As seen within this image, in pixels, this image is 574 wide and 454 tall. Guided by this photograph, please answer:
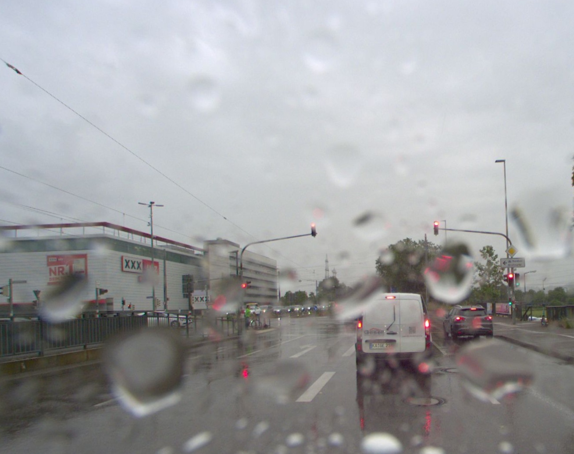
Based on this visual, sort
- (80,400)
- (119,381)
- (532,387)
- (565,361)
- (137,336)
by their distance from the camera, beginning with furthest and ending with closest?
(532,387) > (137,336) > (119,381) > (80,400) > (565,361)

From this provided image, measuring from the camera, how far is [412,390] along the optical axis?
28.1 feet

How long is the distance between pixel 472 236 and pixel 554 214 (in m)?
4.98

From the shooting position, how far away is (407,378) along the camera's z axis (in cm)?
853

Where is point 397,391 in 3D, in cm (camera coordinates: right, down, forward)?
(236, 347, 860)

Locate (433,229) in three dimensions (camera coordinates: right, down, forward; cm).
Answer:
(911, -2, 2545)

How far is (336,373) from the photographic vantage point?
29.2ft

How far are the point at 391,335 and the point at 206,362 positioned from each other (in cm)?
1290

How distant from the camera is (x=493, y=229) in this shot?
81.0 ft

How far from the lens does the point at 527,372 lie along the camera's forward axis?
22662mm

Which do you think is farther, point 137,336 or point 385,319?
point 137,336

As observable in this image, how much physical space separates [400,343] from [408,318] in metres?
0.57

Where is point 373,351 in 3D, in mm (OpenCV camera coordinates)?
(1899, 2683, 8997)

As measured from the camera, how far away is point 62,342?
40.1 feet

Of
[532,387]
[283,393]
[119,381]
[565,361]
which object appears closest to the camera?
[283,393]

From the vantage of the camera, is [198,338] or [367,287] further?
[198,338]

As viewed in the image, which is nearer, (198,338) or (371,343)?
(371,343)

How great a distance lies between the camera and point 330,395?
888 cm

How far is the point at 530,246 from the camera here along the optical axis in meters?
23.6

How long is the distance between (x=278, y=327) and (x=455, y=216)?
14.4 meters

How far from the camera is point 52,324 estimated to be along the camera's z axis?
1209 centimetres

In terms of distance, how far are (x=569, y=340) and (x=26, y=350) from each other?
1514cm

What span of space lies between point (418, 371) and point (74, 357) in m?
8.95
